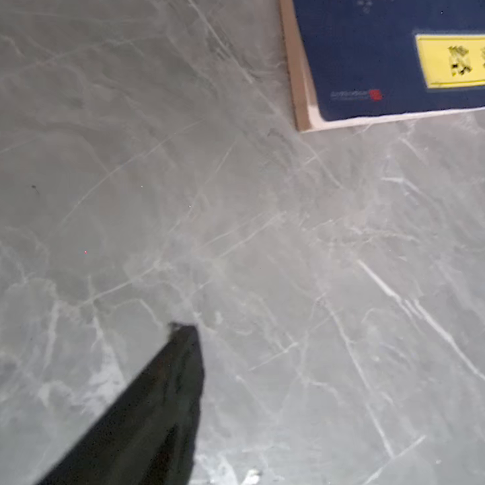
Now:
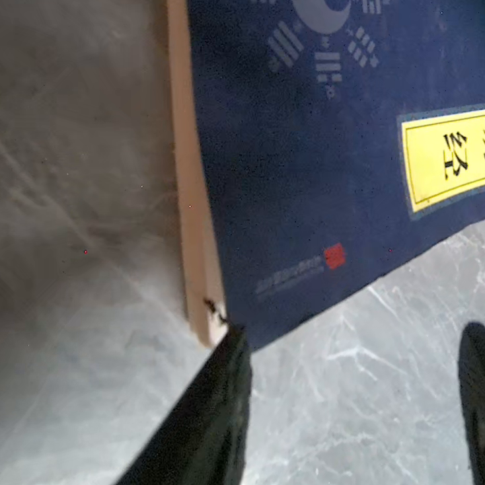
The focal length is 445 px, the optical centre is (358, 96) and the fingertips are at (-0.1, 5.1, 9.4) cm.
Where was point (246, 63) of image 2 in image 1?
out of view
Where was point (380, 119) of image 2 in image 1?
[400, 30]
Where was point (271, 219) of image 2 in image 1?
[336, 65]
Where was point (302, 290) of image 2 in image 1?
[357, 104]
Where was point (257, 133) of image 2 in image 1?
[325, 24]
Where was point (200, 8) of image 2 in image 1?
out of view
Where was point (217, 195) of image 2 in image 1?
[307, 49]
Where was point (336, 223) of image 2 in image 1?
[375, 78]
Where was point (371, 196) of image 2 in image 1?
[398, 71]
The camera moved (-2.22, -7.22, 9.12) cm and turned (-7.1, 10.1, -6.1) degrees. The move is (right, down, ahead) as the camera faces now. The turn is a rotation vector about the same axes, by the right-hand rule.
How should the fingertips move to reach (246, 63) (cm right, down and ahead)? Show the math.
In image 1: out of view, so can't triangulate
Depth by eye ≈ 11.9 cm
Right of the camera = (x − centre x) × depth ÷ focal length = (246 − 358) × 11.9 ÷ 445 = -3.0 cm
Down from the camera = (y − centre y) × depth ÷ focal length = (63 − 96) × 11.9 ÷ 445 = -0.9 cm
From the fingertips = (right, down, depth) − fingertips = (-3.0, -0.9, 11.9) − (-0.1, 5.1, 9.4) = (-2.9, -6.0, 2.5) cm
Between the fingers? no
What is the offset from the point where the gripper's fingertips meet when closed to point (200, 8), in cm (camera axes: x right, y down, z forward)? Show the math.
In image 1: out of view, so can't triangulate
Depth by eye ≈ 11.1 cm
Right of the camera = (x − centre x) × depth ÷ focal length = (200 − 358) × 11.1 ÷ 445 = -3.9 cm
Down from the camera = (y − centre y) × depth ÷ focal length = (8 − 96) × 11.1 ÷ 445 = -2.2 cm
From the fingertips = (right, down, depth) − fingertips = (-3.9, -2.2, 11.1) − (-0.1, 5.1, 9.4) = (-3.8, -7.3, 1.7) cm
Between the fingers? no
